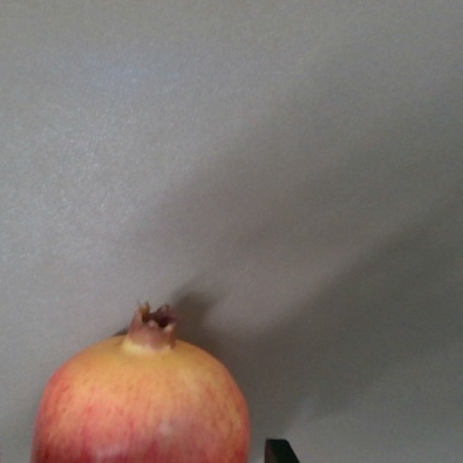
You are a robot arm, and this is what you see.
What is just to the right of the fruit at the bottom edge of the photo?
A small black tip
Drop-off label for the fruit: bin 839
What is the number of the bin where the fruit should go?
Bin 839
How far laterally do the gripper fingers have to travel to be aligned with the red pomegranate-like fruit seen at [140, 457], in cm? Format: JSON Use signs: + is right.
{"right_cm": 0.3}
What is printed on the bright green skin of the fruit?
The fruit's skin isn't bright green but red and yellow, and no printing is visible on it.
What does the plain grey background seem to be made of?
It looks like a smooth, hard material, perhaps painted metal or laminate.
